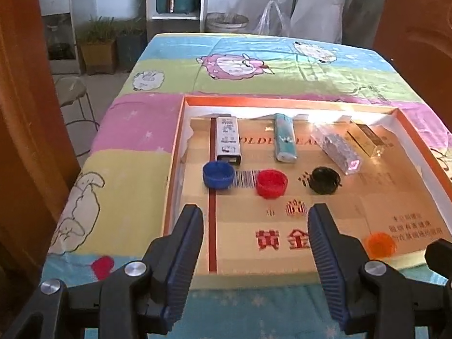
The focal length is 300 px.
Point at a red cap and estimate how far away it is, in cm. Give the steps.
Pixel: (269, 182)
Endpoints: (256, 183), (287, 183)
Apparent span = 287 − 256 = 31 px
True span ≈ 3.0 cm
Depth = focal length × true span ÷ apparent span = 300 × 3.0 ÷ 31 = 29.0 cm
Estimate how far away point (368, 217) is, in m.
0.27
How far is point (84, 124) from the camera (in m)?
1.31
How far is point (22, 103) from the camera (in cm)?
17.8
